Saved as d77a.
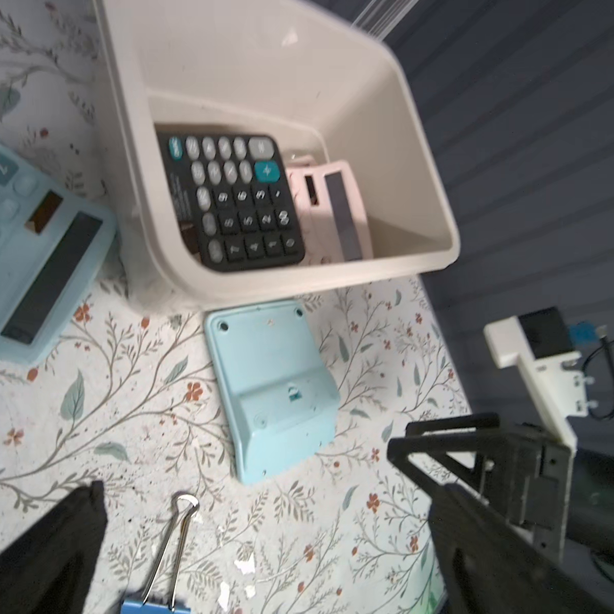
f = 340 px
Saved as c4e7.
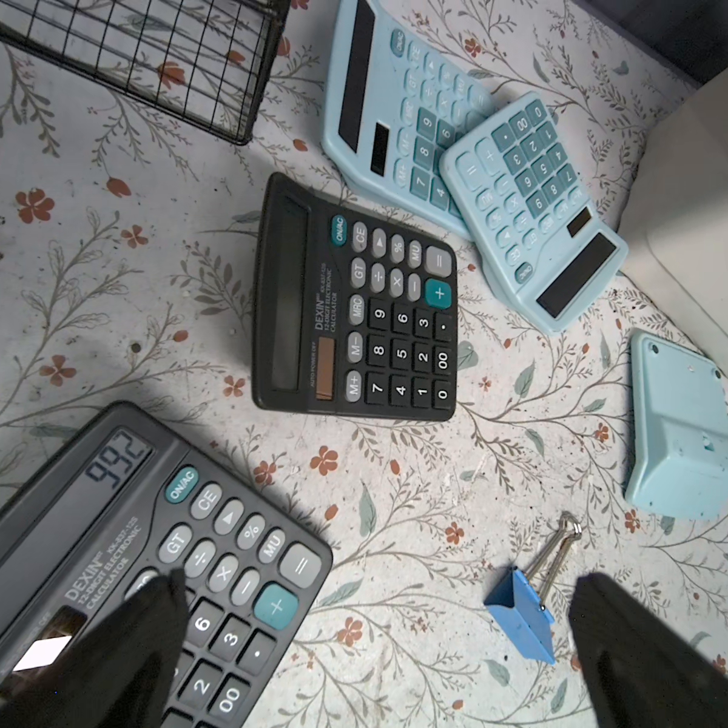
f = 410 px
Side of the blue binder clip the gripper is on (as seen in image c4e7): left
